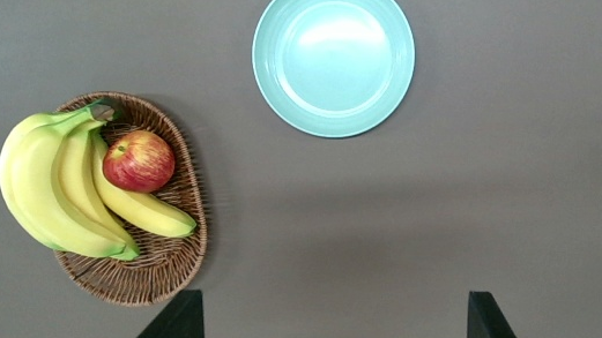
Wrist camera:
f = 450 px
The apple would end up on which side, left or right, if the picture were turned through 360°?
left
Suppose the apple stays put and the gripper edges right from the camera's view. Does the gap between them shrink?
no
